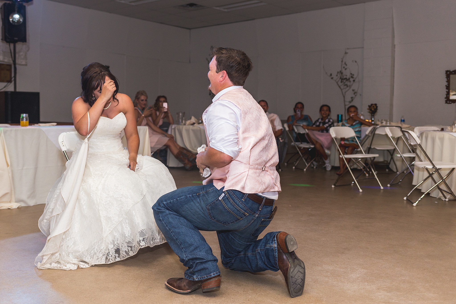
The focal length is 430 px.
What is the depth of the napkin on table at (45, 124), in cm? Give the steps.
Edge pixels: (33, 125), (56, 124)
Actual span ≈ 27.7 cm
Span in pixels = √((56 - 33)² + (125 - 124)²) = 23 px
Distance from the camera = focal length · actual span / span in pixels = 430 · 27.7 / 23 = 517.9 cm
